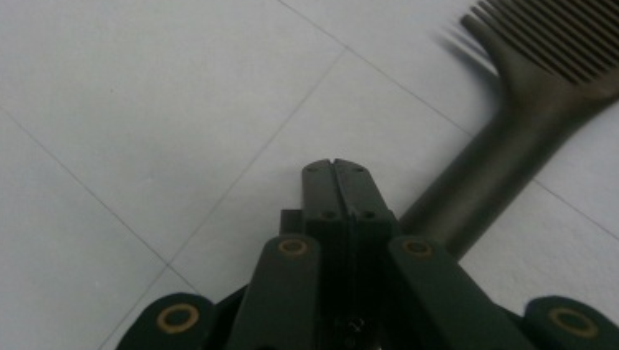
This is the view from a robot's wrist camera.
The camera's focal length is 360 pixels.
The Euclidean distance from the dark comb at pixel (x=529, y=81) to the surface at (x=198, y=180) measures 105 millimetres.
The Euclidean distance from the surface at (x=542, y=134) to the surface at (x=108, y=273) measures 141 millimetres.
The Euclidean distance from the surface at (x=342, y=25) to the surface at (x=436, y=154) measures 52 millimetres.
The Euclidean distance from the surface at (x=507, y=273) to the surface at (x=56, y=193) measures 150 millimetres.
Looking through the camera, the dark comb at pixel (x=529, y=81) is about 103 millimetres away.
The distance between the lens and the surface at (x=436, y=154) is 112 millimetres.
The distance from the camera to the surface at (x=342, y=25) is 119 millimetres.
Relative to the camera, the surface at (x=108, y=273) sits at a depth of 118 millimetres.
